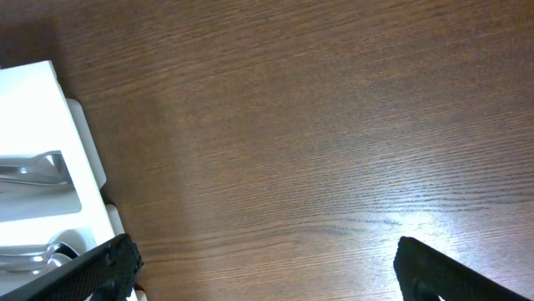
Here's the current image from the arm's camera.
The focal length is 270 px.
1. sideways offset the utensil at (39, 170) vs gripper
Left: 21.8 centimetres.
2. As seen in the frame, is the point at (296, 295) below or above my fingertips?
Below.
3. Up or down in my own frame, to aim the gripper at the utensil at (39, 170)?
Down.
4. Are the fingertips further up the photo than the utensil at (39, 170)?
No.
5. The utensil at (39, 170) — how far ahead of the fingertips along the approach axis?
~15.3 centimetres.
